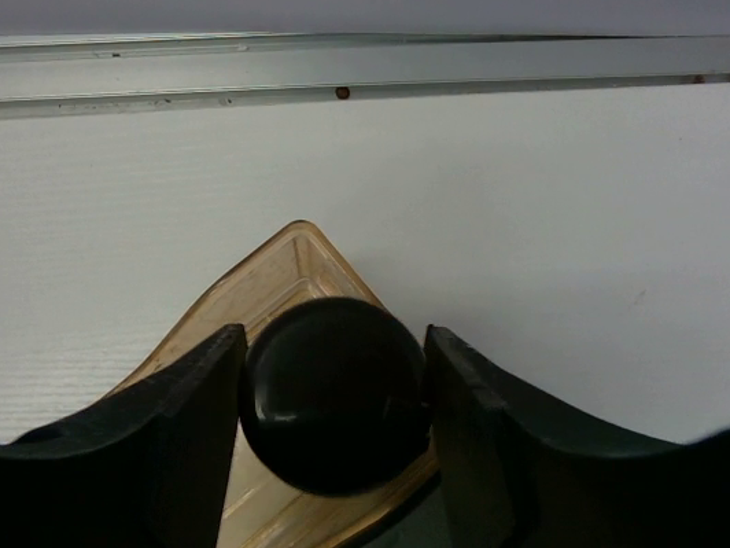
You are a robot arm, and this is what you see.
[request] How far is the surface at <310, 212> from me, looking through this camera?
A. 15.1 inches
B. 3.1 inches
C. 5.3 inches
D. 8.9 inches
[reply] D
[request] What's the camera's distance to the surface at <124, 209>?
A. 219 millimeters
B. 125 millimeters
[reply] A
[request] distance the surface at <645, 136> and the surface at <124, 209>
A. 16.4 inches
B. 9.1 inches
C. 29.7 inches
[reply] B
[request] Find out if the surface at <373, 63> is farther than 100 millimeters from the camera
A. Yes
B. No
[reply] A
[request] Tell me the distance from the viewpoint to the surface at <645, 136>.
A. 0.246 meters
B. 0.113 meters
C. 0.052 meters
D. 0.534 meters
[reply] A
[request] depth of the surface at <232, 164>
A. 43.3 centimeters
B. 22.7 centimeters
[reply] B
